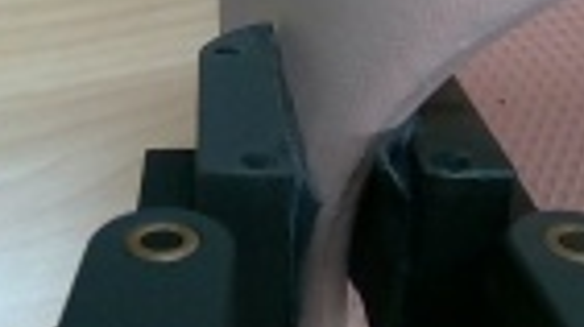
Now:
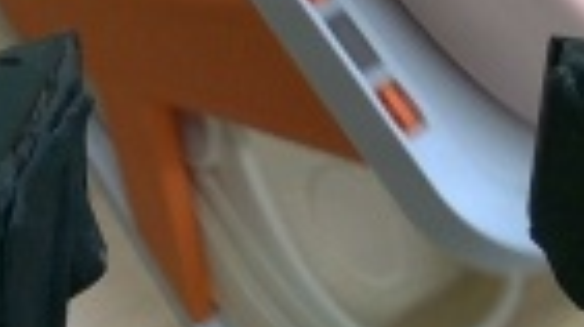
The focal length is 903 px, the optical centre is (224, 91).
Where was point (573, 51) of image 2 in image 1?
on the gripper
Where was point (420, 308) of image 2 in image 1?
out of view
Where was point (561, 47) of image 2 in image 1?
on the gripper
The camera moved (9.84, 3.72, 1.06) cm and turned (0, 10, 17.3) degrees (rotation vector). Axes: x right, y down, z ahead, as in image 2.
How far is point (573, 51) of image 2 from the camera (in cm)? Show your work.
In image 1: it moves with the camera, so can't triangulate
Depth ≈ 9.8 cm
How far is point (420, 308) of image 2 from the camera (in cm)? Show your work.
In image 1: out of view, so can't triangulate
Depth ≈ 26.4 cm
